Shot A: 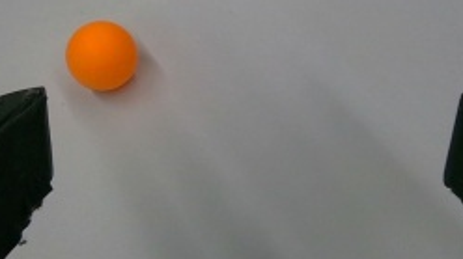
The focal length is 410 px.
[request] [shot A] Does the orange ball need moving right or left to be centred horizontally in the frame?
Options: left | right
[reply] right
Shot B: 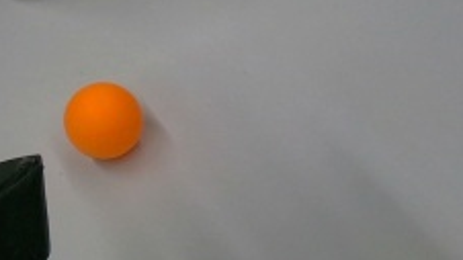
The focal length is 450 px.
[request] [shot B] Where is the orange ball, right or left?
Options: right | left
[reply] left
